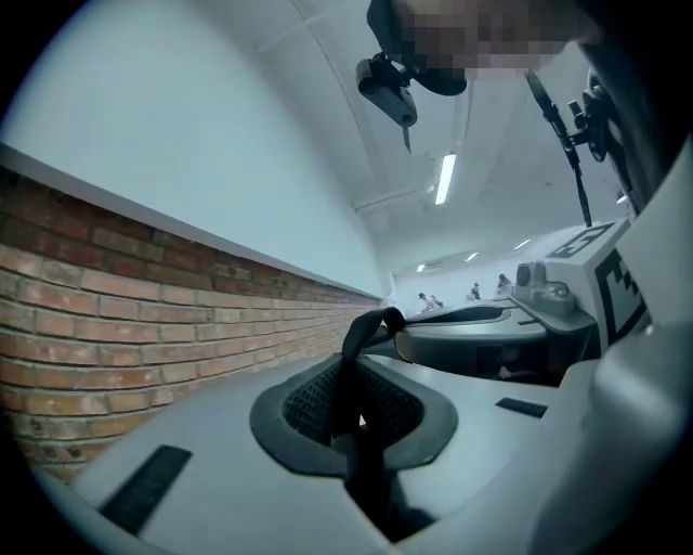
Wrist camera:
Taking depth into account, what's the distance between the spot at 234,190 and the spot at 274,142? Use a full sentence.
Taking depth into account, the spot at 234,190 and the spot at 274,142 are 0.54 metres apart.

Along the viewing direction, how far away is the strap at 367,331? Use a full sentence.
The camera is separated from the strap at 367,331 by 0.11 metres.

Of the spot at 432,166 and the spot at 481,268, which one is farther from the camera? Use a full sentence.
In terms of distance to the camera, between the spot at 481,268 and the spot at 432,166 the larger belongs to the spot at 481,268.

